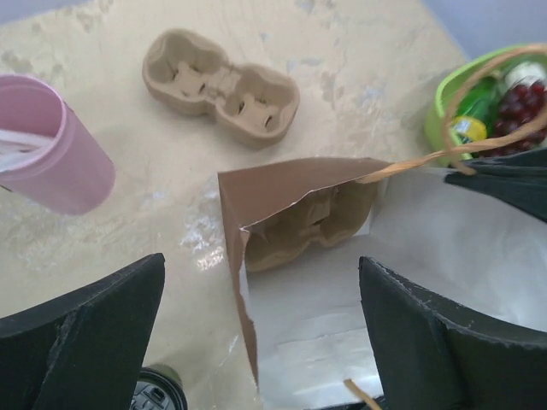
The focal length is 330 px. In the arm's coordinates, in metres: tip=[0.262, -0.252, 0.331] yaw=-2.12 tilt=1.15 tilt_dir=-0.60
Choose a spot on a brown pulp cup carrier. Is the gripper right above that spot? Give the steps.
Brown pulp cup carrier: pixel (189, 73)
Spot straight below the gripper: (238, 295)
Error right in the image ≈ -0.087 m
Error up in the image ≈ 0.316 m
Image right, in the arm's axes = (cos(yaw), sin(yaw)) = (cos(-2.12), sin(-2.12)) = (-0.522, -0.853)
Image up, in the arm's axes = (-sin(yaw), cos(yaw)) = (0.853, -0.522)
Move = error right × image right + error up × image up = -0.087 × (-0.522, -0.853) + 0.316 × (0.853, -0.522) = (0.315, -0.091) m
Goal = tip + move = (0.262, -0.252) + (0.315, -0.091) = (0.577, -0.343) m
Length of the move = √(0.315² + (-0.091)²) = 0.328 m
Lined up (within 0.02 m)? 0.328 ≥ 0.02, so no
